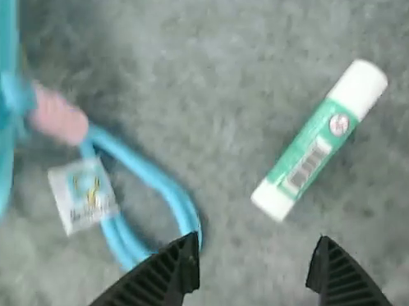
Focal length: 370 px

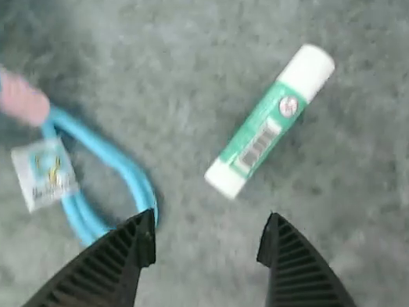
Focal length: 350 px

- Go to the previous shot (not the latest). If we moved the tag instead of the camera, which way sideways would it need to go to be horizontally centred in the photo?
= right
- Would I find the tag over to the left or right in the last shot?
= left
